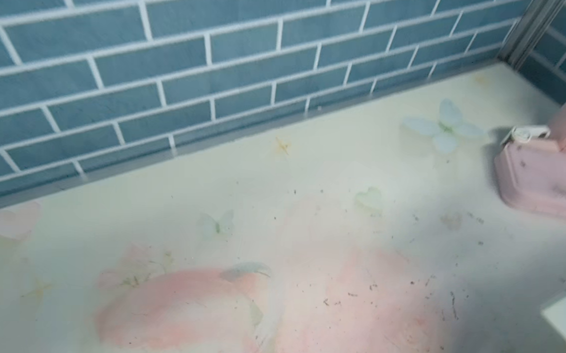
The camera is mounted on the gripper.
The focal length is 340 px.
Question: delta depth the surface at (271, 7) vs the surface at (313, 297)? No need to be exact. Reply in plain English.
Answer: 2 inches, approximately.

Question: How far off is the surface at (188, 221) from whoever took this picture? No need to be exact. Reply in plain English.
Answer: It's 15 inches away.

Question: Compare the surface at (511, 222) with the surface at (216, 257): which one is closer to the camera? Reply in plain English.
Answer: Going with the surface at (216, 257).

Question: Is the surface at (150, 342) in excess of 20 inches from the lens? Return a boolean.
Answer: false

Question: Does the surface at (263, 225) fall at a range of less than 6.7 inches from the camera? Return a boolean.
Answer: false

